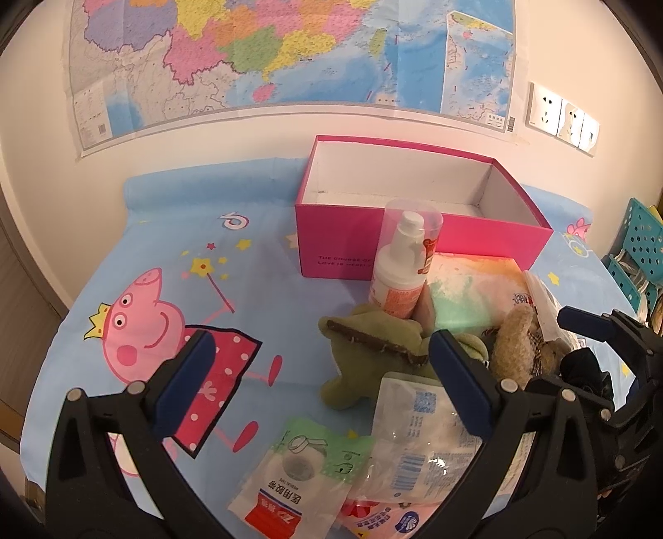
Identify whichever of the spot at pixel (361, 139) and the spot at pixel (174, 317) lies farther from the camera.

The spot at pixel (361, 139) lies farther out.

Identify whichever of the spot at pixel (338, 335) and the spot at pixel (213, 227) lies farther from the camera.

The spot at pixel (213, 227) lies farther out.

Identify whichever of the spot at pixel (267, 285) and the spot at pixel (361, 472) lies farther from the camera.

The spot at pixel (267, 285) lies farther out.

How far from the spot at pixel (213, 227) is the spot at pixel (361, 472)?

Straight line: 35.8 cm.

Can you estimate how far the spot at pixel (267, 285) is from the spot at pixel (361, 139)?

It's about 23.5 cm.

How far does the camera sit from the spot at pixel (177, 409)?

Roughly 6.4 cm from the viewpoint.

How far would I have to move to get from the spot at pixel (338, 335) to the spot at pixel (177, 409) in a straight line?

approx 12.0 cm

